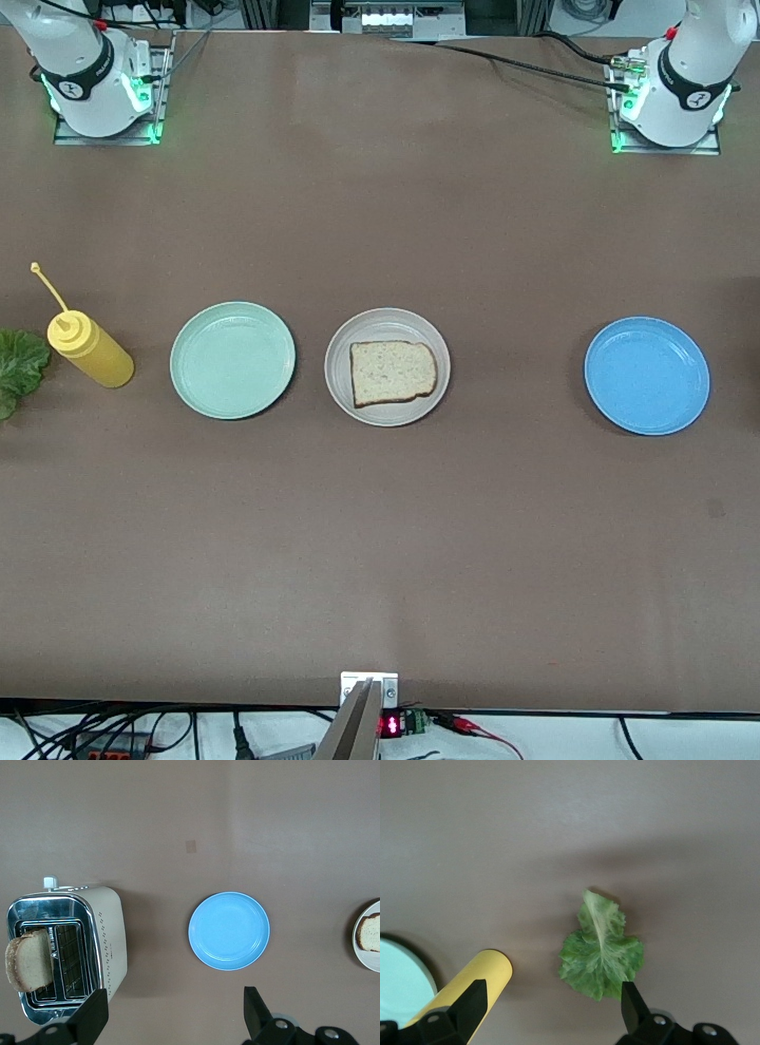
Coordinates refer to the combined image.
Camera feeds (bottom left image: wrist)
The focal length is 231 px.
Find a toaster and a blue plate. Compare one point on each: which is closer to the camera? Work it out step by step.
Toaster: pixel (109, 932), depth: about 45.8 cm
Blue plate: pixel (229, 931), depth: about 57.6 cm
Comparison: 45.8 < 57.6
Answer: toaster
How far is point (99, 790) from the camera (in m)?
0.525
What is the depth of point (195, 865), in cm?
55.6
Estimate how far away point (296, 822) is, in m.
0.543
